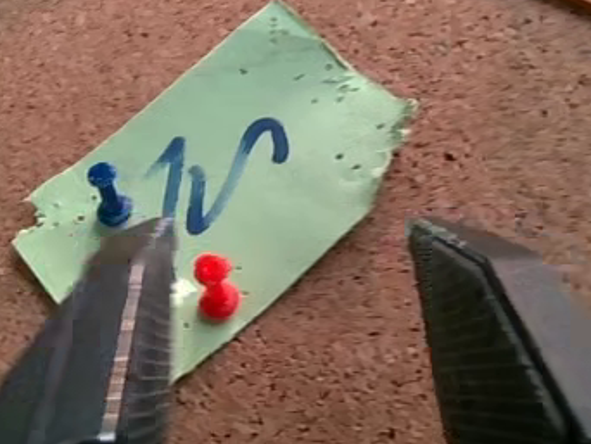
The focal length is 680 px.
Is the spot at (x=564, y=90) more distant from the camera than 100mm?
Yes
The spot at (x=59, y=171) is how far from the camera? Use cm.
It's roughly 14.0cm from the lens.
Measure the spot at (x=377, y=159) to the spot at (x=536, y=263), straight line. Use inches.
roughly 2.1in
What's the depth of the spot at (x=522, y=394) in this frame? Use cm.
7.0cm from the camera.
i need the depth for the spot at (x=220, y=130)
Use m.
0.143m.
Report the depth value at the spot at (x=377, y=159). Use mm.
I'd estimate 138mm.
